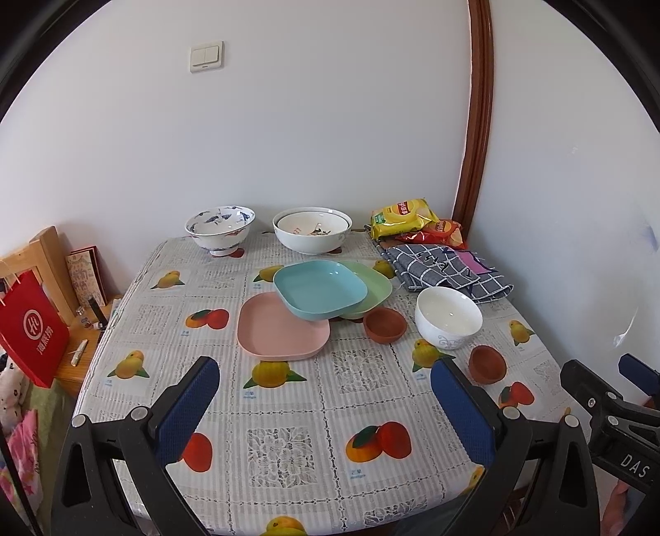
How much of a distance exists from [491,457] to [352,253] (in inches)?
23.21

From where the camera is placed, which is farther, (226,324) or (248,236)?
(248,236)

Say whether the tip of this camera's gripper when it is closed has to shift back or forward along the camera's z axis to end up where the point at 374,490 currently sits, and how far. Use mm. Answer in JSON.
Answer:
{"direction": "forward", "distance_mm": 84}

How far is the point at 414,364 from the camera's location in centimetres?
36.5

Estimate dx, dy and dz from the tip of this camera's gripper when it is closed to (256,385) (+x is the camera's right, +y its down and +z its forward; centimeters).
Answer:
(-9.5, 10.1, 19.3)

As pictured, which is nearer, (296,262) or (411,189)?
(296,262)

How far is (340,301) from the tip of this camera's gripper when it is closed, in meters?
0.29

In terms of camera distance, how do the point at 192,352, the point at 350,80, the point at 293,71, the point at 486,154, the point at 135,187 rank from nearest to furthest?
the point at 192,352 → the point at 293,71 → the point at 350,80 → the point at 135,187 → the point at 486,154

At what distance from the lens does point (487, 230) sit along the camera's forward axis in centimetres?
69.0

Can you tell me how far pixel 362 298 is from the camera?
1.301ft

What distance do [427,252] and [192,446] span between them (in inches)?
23.25

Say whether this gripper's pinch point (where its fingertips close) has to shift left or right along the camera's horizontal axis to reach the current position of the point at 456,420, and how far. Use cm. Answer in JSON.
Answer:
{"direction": "right", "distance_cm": 5.2}

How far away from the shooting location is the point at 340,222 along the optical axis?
2.142ft

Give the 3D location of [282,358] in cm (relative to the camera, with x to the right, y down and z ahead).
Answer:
(-6.0, 10.1, 34.5)

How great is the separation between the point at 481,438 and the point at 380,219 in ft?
2.10

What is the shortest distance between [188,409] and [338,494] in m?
0.24

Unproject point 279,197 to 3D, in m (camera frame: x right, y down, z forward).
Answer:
(-0.132, -0.254, 0.680)

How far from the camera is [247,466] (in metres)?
0.23

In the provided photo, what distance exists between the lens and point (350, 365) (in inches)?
14.29

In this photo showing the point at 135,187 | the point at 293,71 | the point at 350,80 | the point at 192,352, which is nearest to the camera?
the point at 192,352

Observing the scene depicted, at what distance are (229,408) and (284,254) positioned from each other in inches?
15.62

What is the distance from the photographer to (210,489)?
0.645 feet

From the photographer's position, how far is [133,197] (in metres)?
0.57

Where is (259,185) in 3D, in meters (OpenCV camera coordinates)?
(-0.183, -0.282, 0.648)

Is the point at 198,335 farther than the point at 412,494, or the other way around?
the point at 198,335

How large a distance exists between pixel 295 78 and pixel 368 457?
0.80 m

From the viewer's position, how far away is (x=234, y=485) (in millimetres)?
207
